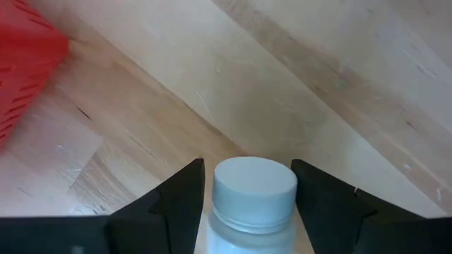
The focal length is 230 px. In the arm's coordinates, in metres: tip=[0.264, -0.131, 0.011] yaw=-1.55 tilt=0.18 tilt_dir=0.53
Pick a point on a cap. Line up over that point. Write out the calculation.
Cap: pixel (255, 179)
Spot straight below the gripper: (249, 169)
Offset right in the picture ≈ 0.003 m
Offset up in the picture ≈ 0.003 m
Picture right, in the arm's axes = (cos(yaw), sin(yaw)) = (cos(-1.55), sin(-1.55)) = (0.021, -1.000)
Picture up, in the arm's axes = (-sin(yaw), cos(yaw)) = (1.000, 0.021)
Move = offset right * picture right + offset up * picture up = 0.003 * (0.021, -1.000) + 0.003 * (1.000, 0.021) = (0.003, -0.003) m
Goal = tip + move = (0.264, -0.131) + (0.003, -0.003) = (0.267, -0.134) m
Length of the move = sqrt(0.003^2 + (-0.003)^2) = 0.004 m
Already lined up (within 0.02 m)? 0.004 < 0.02, so yes
